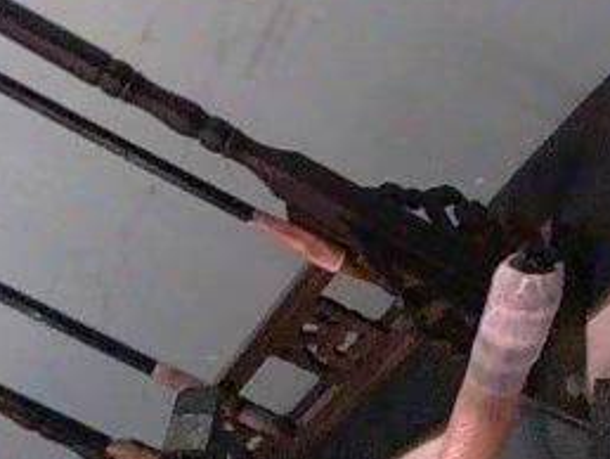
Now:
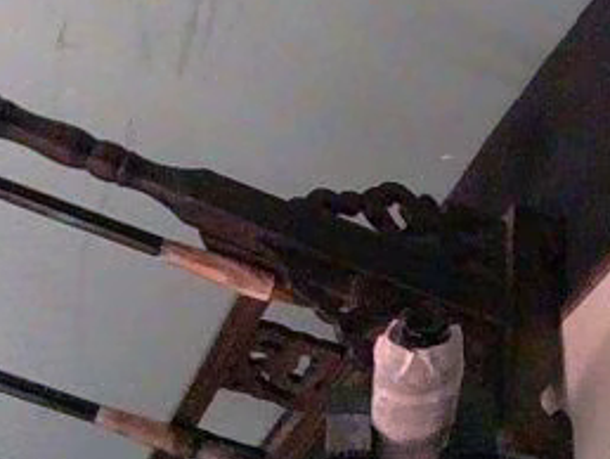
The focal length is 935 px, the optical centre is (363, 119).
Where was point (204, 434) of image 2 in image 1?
[244, 400]
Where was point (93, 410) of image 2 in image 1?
[150, 365]
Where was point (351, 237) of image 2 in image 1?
[413, 227]
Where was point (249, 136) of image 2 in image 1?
[301, 140]
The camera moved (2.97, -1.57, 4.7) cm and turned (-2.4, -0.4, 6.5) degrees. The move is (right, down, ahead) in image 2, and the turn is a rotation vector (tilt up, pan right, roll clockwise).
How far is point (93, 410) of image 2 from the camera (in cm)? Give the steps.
Same point in image 1: (150, 365)
Lens distortion: small
Without the rotation = (150, 365) rotated by (2.4, 0.4, -6.5) degrees = (186, 345)
Disparity in x = 186 − 93 = 93 px
Pixels from centre = 186 − 363 = -177 px
Depth = (focal length × move right − pixels from centre × move ahead) ÷ disparity = (935 × 2.97 − (-177) × 4.7) ÷ 93 = (2776.95 − (-831.9)) ÷ 93 = 3608.85 ÷ 93 = 38.8 cm
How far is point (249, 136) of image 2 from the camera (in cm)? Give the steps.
Same point in image 1: (301, 140)
Lens distortion: small
Without the rotation = (301, 140) rotated by (2.4, 0.4, -6.5) degrees = (308, 107)
Disparity in x = 308 − 249 = 59 px
Pixels from centre = 308 − 363 = -55 px
Depth = (focal length × move right − pixels from centre × move ahead) ÷ disparity = (935 × 2.97 − (-55) × 4.7) ÷ 59 = (2776.95 − (-258.5)) ÷ 59 = 3035.45 ÷ 59 = 51.4 cm
